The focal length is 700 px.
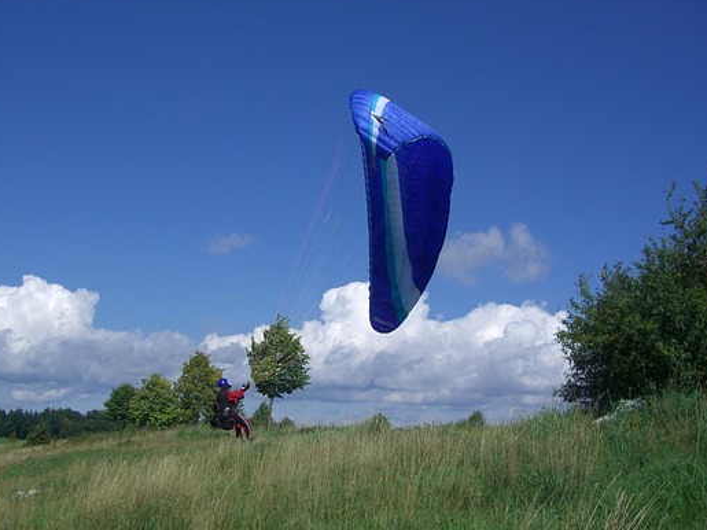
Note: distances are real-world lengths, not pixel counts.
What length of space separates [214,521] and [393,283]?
4877 mm

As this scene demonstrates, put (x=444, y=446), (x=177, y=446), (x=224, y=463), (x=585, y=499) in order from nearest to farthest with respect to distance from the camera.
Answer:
(x=585, y=499)
(x=444, y=446)
(x=224, y=463)
(x=177, y=446)

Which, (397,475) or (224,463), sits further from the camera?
(224,463)

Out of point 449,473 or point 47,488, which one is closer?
point 449,473

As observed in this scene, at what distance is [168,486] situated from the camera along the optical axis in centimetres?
796

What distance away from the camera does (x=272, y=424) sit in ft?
76.5

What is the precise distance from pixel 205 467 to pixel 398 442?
8.92 ft

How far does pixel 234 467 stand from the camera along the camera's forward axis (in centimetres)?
909

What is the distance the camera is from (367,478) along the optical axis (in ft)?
24.2

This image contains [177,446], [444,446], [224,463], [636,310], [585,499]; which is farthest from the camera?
[177,446]

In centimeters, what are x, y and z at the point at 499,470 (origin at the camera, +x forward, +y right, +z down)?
(715, 148, 209)

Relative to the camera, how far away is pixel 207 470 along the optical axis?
9081 mm

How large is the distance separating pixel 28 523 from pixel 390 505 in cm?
450

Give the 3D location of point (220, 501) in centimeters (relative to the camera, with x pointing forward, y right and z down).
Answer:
(725, -139, 247)

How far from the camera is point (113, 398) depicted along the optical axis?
59990 mm

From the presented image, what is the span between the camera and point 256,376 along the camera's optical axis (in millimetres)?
13437

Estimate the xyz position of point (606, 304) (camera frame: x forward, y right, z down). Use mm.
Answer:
(16452, 5878, 910)

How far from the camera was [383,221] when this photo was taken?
34.1ft

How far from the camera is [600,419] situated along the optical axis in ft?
28.9

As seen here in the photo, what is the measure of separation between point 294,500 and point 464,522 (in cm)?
202

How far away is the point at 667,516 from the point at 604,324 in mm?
10363

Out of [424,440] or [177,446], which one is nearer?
[424,440]

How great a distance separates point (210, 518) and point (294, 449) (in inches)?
92.9
